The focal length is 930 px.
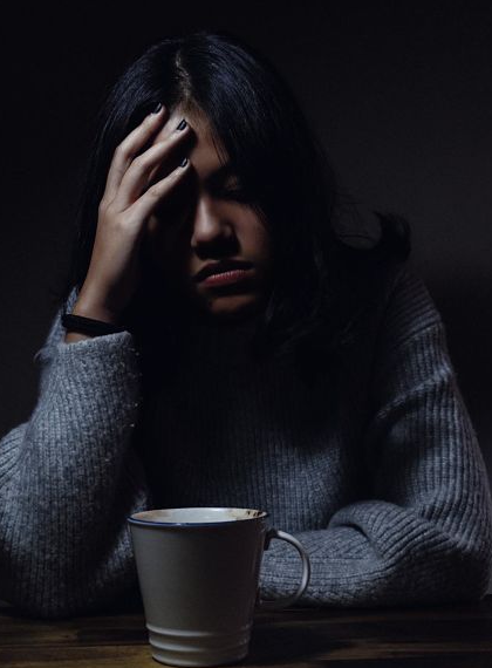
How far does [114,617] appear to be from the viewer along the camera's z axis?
84 cm

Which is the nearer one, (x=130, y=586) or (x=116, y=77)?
(x=130, y=586)

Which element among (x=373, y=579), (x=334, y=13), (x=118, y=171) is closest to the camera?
(x=373, y=579)

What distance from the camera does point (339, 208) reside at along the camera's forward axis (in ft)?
4.60

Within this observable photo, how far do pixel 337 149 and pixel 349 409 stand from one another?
45 cm

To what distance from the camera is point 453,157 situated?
55.0 inches

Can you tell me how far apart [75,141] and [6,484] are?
664mm

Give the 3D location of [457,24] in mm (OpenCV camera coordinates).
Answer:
(312, -457, 1387)

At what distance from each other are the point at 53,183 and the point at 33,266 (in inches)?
5.2

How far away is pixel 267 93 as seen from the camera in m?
1.07

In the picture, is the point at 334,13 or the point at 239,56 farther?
the point at 334,13

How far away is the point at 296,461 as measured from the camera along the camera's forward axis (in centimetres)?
116

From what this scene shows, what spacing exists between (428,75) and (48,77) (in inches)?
22.6

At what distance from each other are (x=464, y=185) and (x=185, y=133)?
54 centimetres

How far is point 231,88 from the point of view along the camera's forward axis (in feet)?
3.44

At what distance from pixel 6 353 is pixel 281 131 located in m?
0.62

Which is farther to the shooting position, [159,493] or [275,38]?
[275,38]

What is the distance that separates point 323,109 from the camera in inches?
55.5

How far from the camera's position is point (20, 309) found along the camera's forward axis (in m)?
1.44

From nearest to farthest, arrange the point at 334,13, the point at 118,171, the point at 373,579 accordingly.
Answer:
the point at 373,579, the point at 118,171, the point at 334,13

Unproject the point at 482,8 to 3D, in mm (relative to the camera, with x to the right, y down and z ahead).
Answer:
(347, -478, 1385)

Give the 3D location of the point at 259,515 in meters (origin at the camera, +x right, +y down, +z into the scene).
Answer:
(0.01, 0.13, 0.67)

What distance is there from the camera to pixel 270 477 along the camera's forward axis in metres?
1.15
